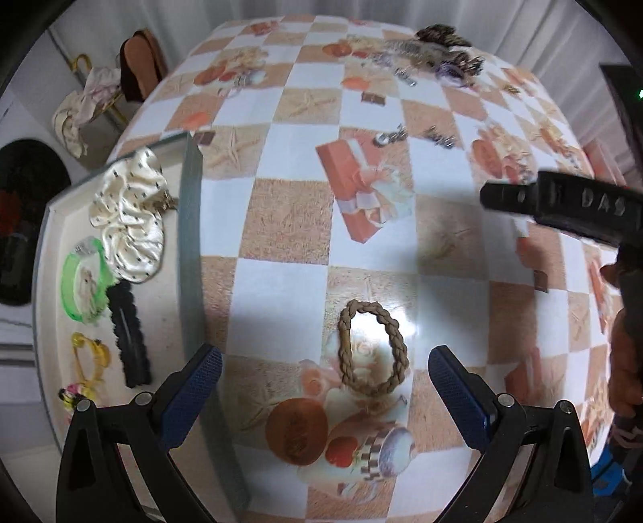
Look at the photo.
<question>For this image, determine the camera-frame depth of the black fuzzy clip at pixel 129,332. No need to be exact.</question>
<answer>The camera is 14 cm from the black fuzzy clip at pixel 129,332.</answer>
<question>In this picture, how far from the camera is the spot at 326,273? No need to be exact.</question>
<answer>Maybe 17 cm.</answer>
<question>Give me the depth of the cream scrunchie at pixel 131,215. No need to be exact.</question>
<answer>The depth is 13 cm.</answer>
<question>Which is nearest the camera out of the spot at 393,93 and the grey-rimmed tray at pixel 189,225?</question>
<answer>The grey-rimmed tray at pixel 189,225 is in front.</answer>
